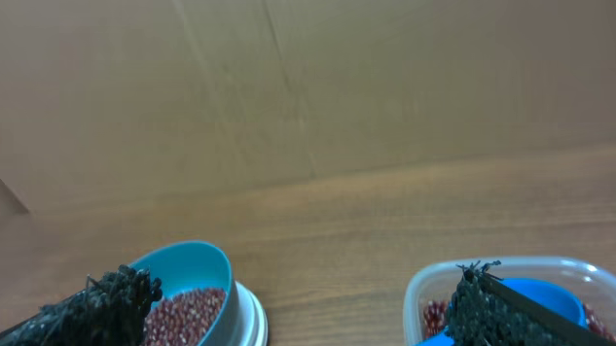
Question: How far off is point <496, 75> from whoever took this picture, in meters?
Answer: Depth: 0.449 m.

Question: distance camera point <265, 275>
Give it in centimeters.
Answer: That's 43.2 cm.

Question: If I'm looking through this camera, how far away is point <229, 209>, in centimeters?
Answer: Somewhere near 60.5 cm.

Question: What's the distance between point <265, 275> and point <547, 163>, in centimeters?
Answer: About 44.4 cm.

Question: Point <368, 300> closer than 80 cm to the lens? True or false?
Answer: true

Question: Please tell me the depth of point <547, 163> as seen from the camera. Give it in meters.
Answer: Point <547, 163> sits about 0.468 m away.

